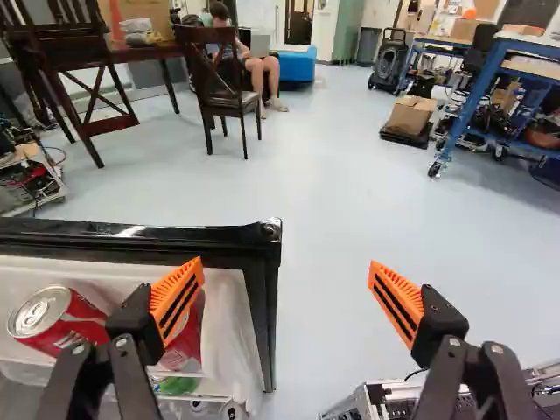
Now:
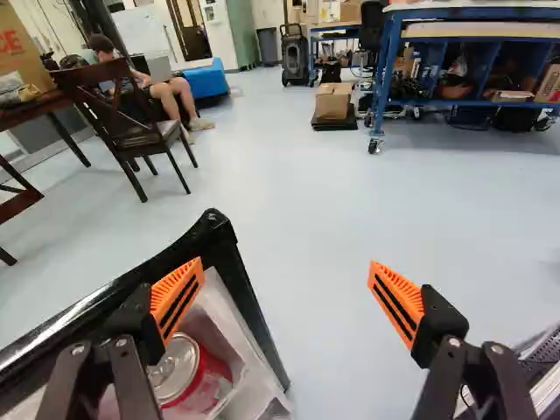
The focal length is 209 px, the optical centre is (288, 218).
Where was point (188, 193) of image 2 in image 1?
[245, 159]
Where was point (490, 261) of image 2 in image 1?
[507, 317]
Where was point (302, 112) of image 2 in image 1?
[376, 117]
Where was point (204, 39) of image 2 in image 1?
[308, 26]
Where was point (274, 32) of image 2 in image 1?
[377, 34]
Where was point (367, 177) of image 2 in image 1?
[415, 196]
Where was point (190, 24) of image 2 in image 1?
[300, 9]
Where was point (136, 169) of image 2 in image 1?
[213, 125]
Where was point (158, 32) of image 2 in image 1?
[269, 11]
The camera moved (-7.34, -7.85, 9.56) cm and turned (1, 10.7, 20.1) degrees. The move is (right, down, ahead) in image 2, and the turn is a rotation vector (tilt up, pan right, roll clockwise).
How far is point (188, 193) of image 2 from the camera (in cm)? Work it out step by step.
Same point in image 1: (245, 159)
Lens distortion: small
With the camera's turn undone = (245, 159) rotated by (-1, -10.7, -20.1) degrees = (185, 186)
Shift in y = 186 - 193 = -7 px, too small to triangulate
Depth by eye: about 167.5 cm
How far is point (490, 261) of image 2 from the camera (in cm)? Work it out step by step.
Same point in image 1: (507, 317)
Lens distortion: too large to triangulate
Depth by eye: about 100.4 cm
